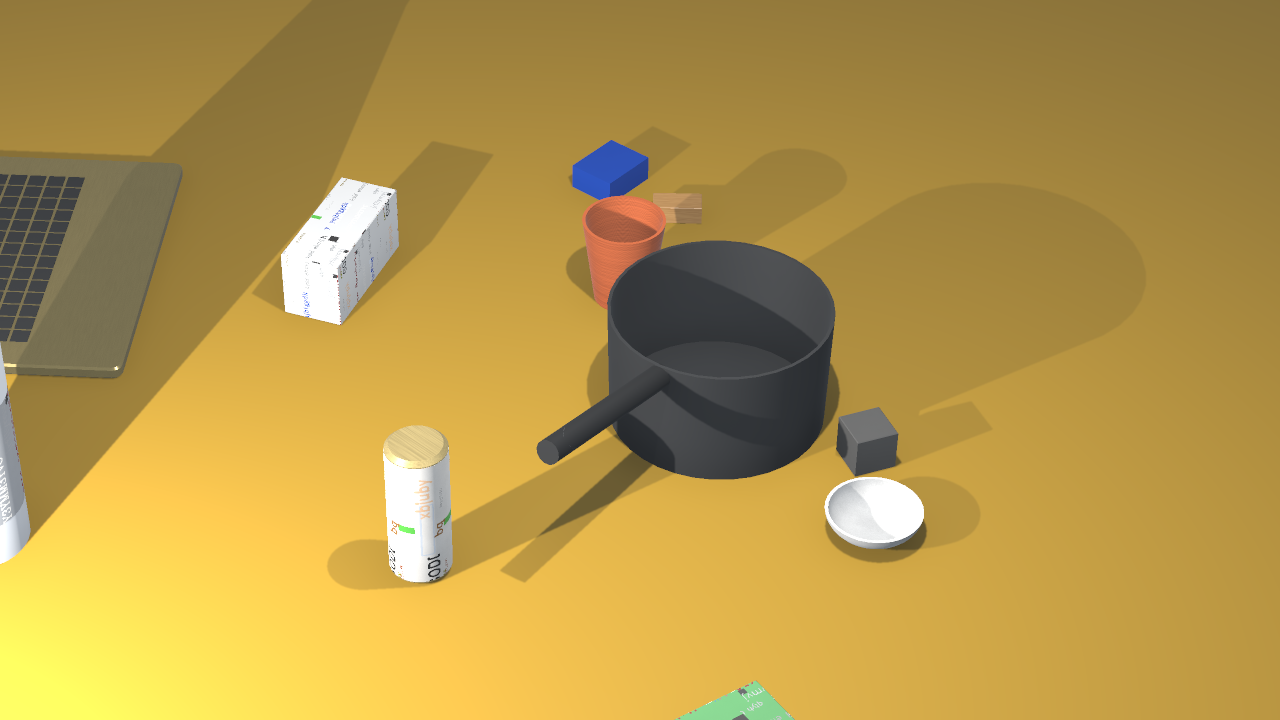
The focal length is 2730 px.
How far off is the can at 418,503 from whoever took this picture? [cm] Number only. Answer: 221
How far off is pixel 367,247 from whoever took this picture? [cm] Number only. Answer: 256
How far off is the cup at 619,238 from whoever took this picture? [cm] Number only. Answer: 258
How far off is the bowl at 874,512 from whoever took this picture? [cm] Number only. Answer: 235
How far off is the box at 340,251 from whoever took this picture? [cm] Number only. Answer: 252
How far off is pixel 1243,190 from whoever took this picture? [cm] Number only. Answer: 274
